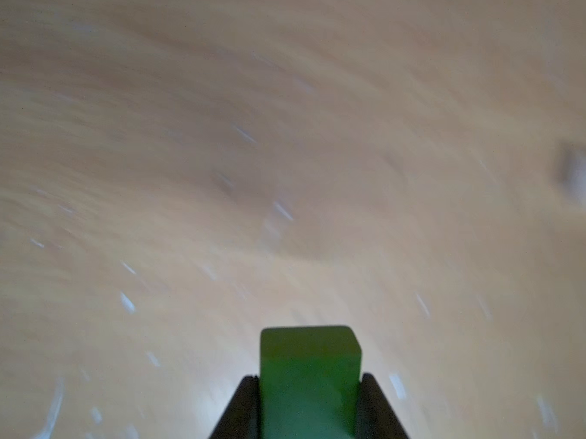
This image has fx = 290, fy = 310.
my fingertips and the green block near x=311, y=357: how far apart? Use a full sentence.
The gap from the gripper tips to the green block near x=311, y=357 is around 0.9 in.
